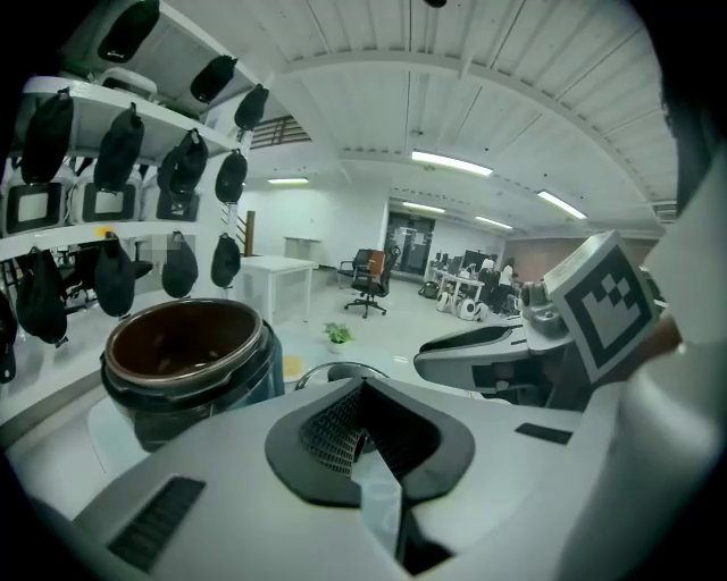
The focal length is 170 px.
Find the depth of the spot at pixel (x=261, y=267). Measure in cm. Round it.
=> Approximately 123 centimeters
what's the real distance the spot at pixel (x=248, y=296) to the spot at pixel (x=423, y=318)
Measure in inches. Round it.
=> Approximately 105 inches
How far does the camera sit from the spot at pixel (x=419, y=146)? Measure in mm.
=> Approximately 2222 millimeters
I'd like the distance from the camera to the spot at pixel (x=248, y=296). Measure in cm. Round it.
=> Approximately 192 centimeters
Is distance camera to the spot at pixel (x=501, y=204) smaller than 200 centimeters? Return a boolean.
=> False
